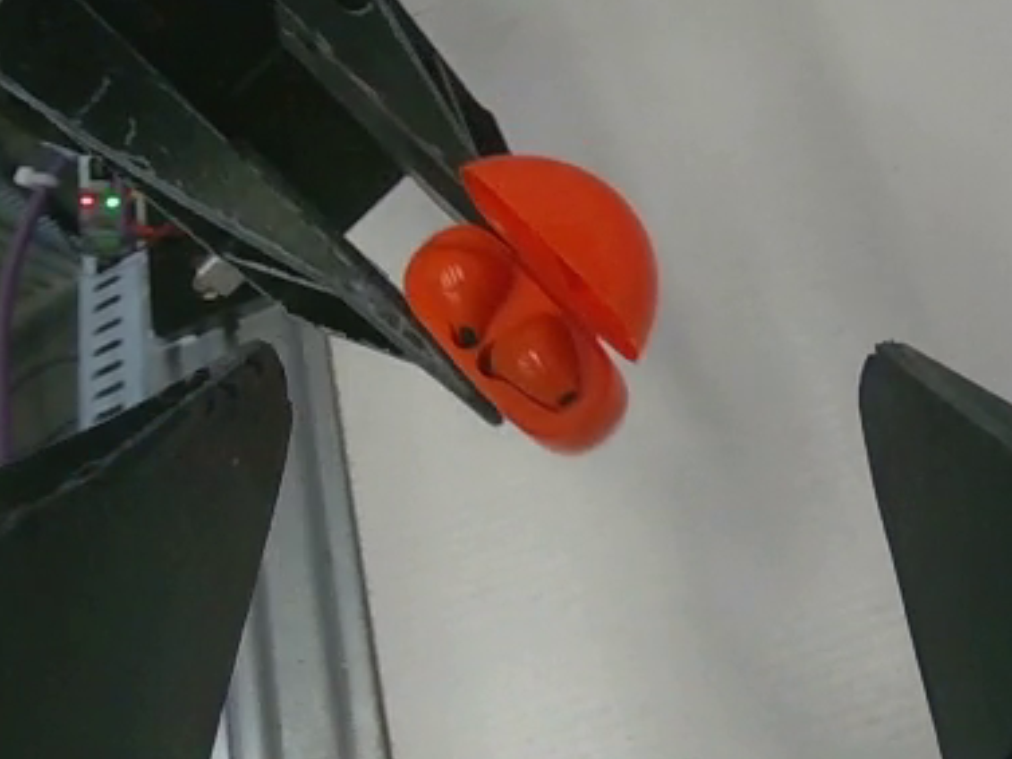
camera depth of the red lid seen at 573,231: 17.2 cm
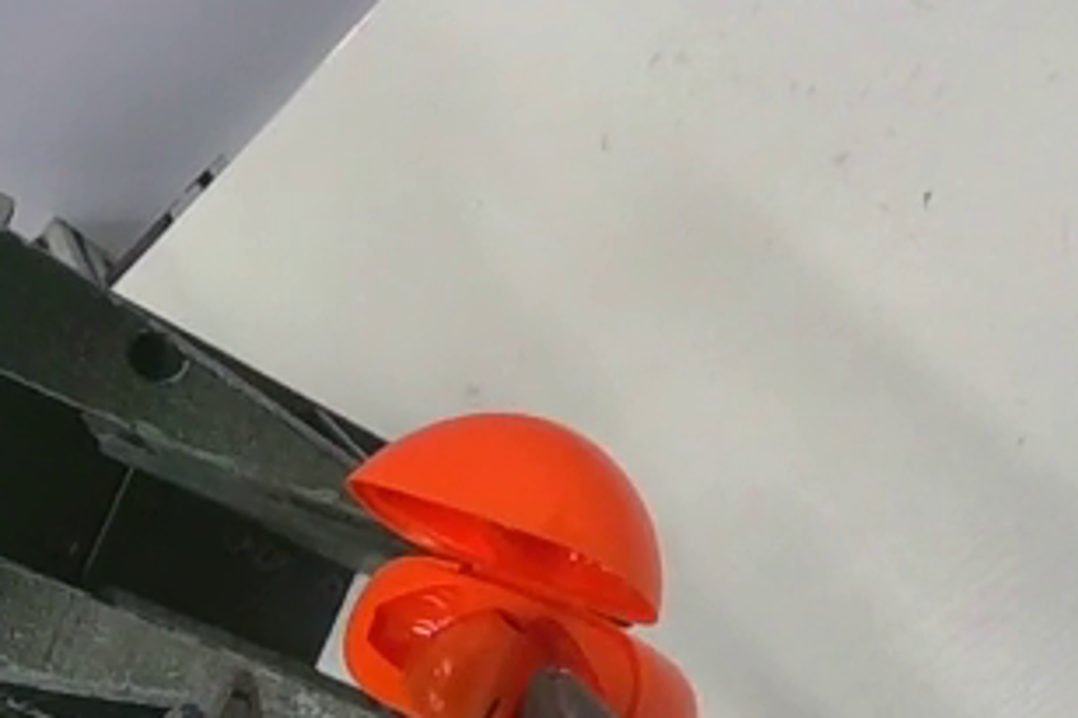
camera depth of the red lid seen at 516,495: 15.8 cm
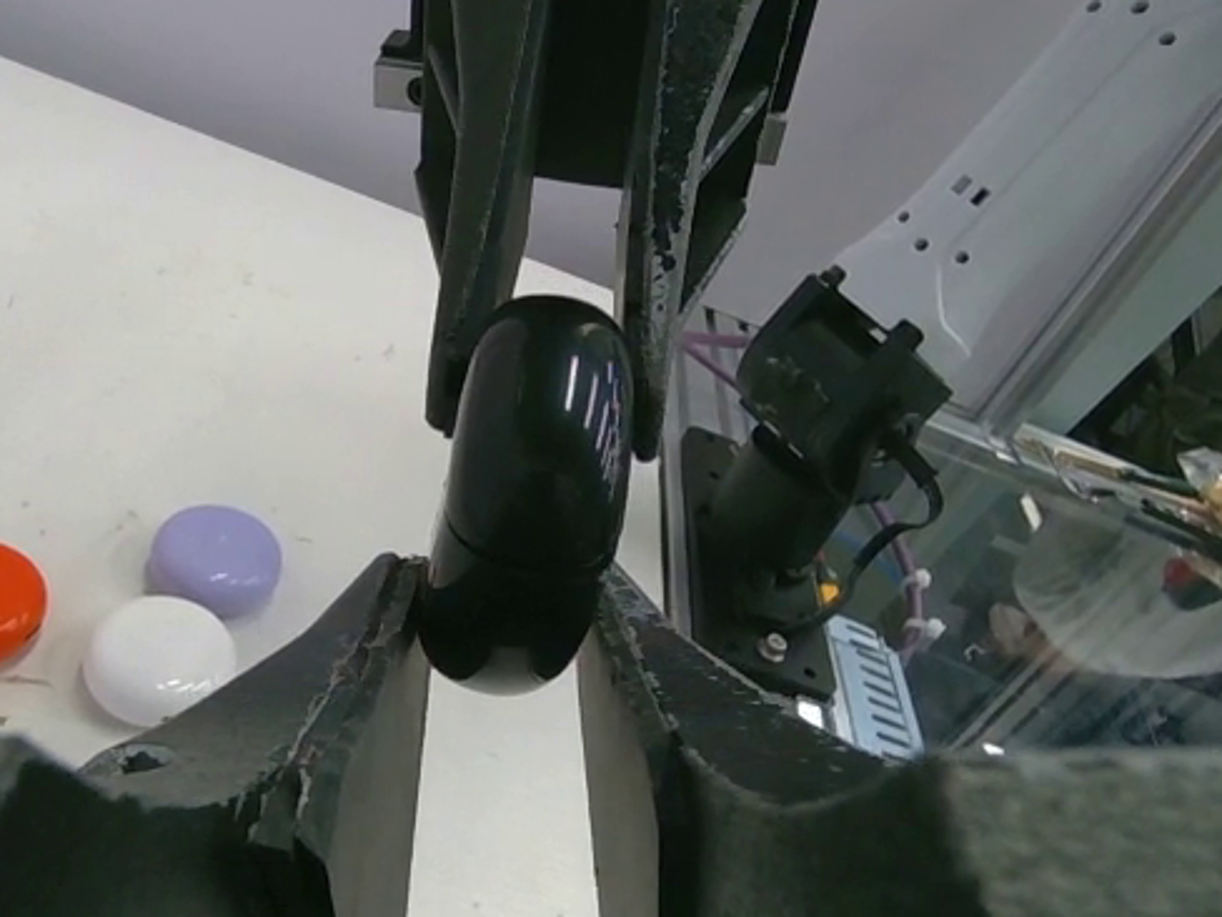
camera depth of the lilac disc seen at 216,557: 36.6 cm
